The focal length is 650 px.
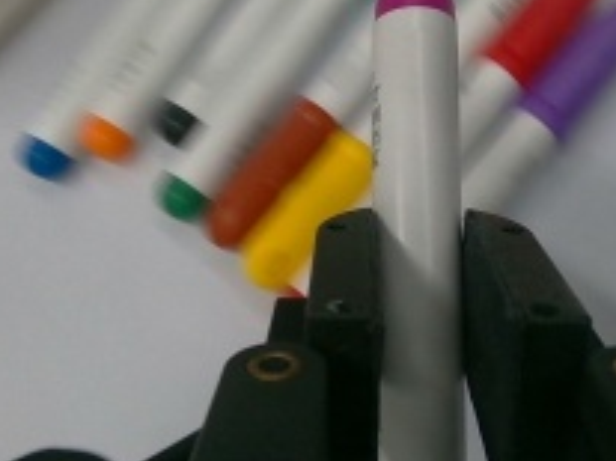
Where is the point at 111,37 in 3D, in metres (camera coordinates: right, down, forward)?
(-0.061, -0.061, 0.207)

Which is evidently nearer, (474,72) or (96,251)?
(474,72)

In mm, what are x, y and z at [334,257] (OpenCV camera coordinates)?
(4, 4, 87)

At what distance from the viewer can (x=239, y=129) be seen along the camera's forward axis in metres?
0.190

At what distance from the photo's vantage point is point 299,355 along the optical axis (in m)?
0.072

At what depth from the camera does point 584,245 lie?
169 mm

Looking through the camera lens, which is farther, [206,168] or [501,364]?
[206,168]

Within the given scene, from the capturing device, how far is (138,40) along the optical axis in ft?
0.674

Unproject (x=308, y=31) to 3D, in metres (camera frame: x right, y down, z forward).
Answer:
(0.000, -0.061, 0.195)

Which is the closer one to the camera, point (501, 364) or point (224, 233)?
point (501, 364)

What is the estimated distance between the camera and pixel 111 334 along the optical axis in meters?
0.192

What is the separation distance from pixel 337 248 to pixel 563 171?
4.42 inches

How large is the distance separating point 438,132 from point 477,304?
27mm

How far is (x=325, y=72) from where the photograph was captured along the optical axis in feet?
0.647

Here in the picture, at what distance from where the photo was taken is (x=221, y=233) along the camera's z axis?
18.0cm

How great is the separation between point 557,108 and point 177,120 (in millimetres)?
109

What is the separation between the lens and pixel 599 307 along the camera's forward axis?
16.4 centimetres

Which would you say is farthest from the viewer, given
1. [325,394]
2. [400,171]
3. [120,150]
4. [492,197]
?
[120,150]

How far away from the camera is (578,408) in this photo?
69 millimetres

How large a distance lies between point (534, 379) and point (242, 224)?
0.387 feet

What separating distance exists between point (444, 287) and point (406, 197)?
0.047ft

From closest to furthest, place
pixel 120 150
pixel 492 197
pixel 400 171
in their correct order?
pixel 400 171
pixel 492 197
pixel 120 150

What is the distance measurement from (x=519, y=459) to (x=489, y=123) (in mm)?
119
